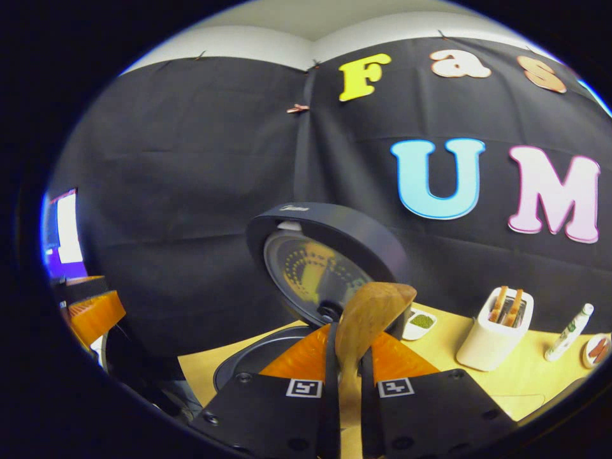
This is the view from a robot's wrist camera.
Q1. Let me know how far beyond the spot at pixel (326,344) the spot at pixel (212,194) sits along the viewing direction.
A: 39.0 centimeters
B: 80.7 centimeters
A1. B: 80.7 centimeters

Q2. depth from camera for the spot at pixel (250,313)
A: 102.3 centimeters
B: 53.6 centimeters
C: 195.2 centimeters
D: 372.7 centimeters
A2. A: 102.3 centimeters

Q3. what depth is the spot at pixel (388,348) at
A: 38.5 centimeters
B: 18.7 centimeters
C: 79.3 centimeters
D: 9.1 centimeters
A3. D: 9.1 centimeters

